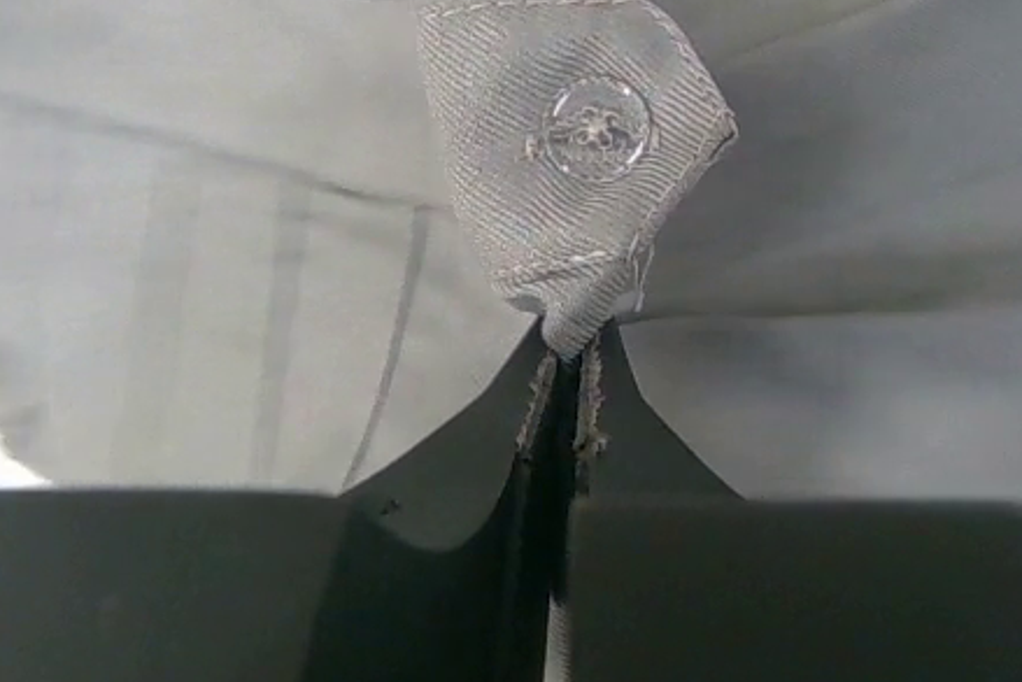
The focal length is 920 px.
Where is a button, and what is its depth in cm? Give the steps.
Position in the image: (599, 119)
Edge pixels: (559, 171), (633, 90)
Apparent span = √((633 - 559)² + (171 - 90)²) = 110 px
Physical span ≈ 1.5 cm
Depth = focal length · physical span / apparent span = 920 · 1.5 / 110 = 12.5 cm
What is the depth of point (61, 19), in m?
0.24
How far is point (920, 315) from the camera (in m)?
0.22
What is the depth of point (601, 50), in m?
0.13
